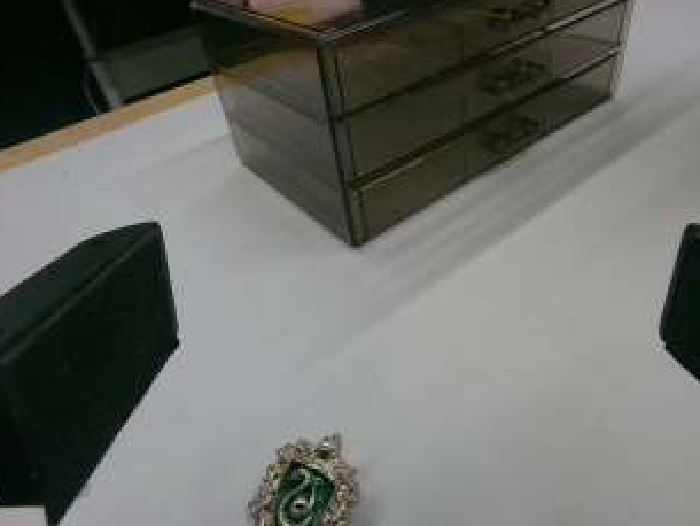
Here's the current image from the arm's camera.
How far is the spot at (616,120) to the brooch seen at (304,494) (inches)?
Around 12.2 inches, point to point.
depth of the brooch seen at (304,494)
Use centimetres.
The brooch seen at (304,494) sits about 16.3 centimetres away.
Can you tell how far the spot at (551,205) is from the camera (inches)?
Close to 10.6 inches.
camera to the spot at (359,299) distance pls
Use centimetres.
23.7 centimetres, roughly.
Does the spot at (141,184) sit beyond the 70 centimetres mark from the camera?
no
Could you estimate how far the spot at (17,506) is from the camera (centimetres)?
6.3 centimetres from the camera.
